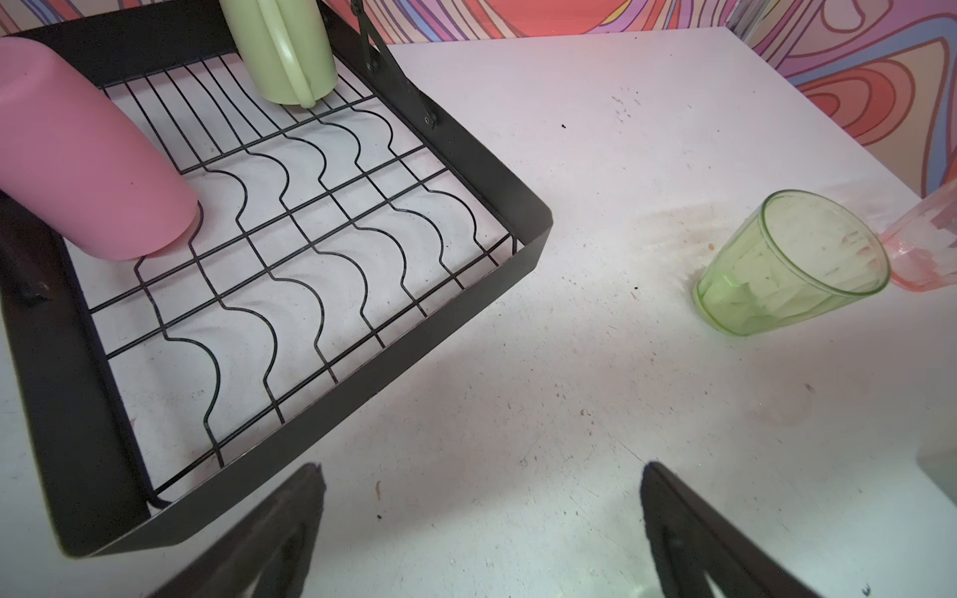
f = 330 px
Prompt: For a student exercise: find the displacement, in the gripper frame, from the fingertips to the pale yellow-green mug @ 277,30.
Response: left by 0.161 m, up by 0.145 m, forward by 0.271 m

Prompt: Going by the picture from the wrist, should the gripper shift up or shift down to point at the opaque pink tumbler @ 84,171?
Response: up

Prompt: Camera view: the opaque pink tumbler @ 84,171 left or right of the gripper?
Response: left

Prompt: How far forward along the gripper's pointing direction does the opaque pink tumbler @ 84,171 sit relative to the gripper's fingertips?
Response: 0.143 m

